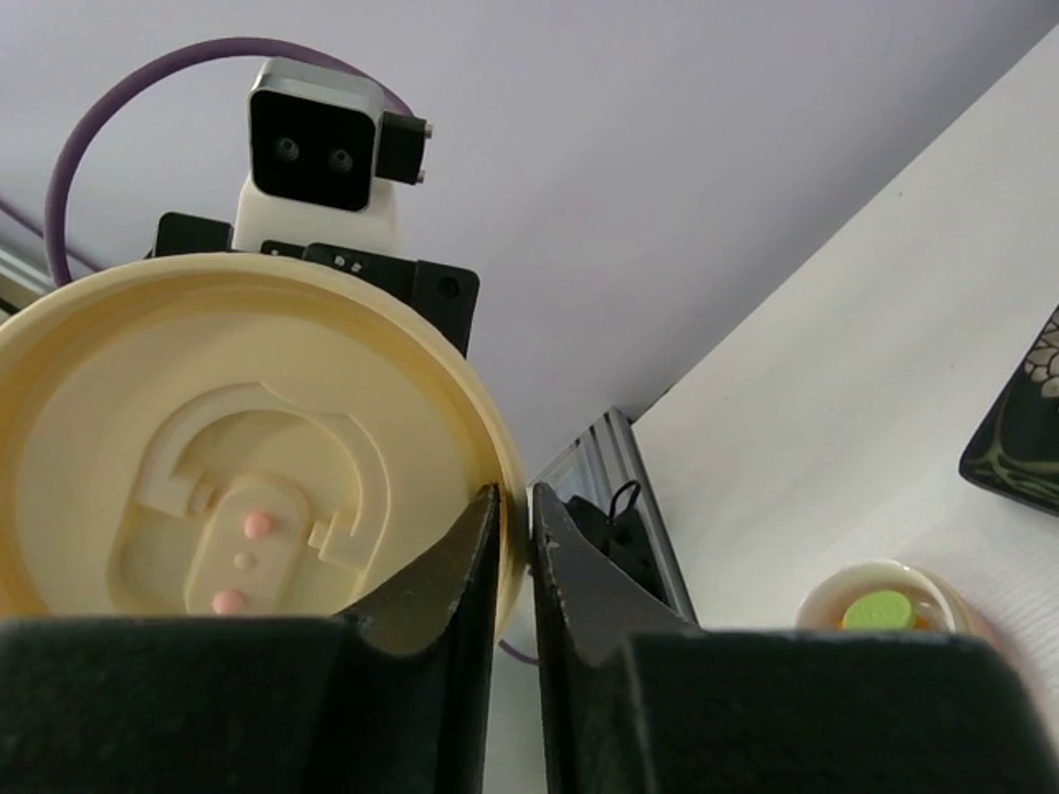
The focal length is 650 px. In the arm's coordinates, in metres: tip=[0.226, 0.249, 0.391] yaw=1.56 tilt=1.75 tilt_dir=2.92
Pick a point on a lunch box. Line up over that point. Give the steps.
Lunch box: at (249, 356)
Going straight down, the gripper lands at: (513, 490)
Offset right in the image ≈ -0.015 m
Offset up in the image ≈ 0.008 m
Image right, in the arm's axes = (cos(yaw), sin(yaw)) = (cos(1.56), sin(1.56)) = (0.011, 1.000)
Image up, in the arm's axes = (-sin(yaw), cos(yaw)) = (-1.000, 0.011)
Move = offset right × image right + offset up × image up = -0.015 × (0.011, 1.000) + 0.008 × (-1.000, 0.011) = (-0.008, -0.015) m
Target = tip + move = (0.226, 0.249) + (-0.008, -0.015) = (0.218, 0.234) m
Distance to move = √((-0.008)² + (-0.015)²) = 0.017 m
Lined up already (within 0.02 m)? 0.017 < 0.02, so yes
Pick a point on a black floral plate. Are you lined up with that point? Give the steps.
Black floral plate: at (1023, 435)
Going straight down, the gripper lands at: (513, 490)
Offset right in the image ≈ 0.108 m
Offset up in the image ≈ 0.229 m
Image right, in the arm's axes = (cos(yaw), sin(yaw)) = (cos(1.56), sin(1.56)) = (0.011, 1.000)
Image up, in the arm's axes = (-sin(yaw), cos(yaw)) = (-1.000, 0.011)
Move = offset right × image right + offset up × image up = 0.108 × (0.011, 1.000) + 0.229 × (-1.000, 0.011) = (-0.228, 0.111) m
Target = tip + move = (0.226, 0.249) + (-0.228, 0.111) = (-0.002, 0.360) m
Distance to move = √((-0.228)² + 0.111²) = 0.254 m
Lined up (within 0.02 m)? 0.254 ≥ 0.02, so no
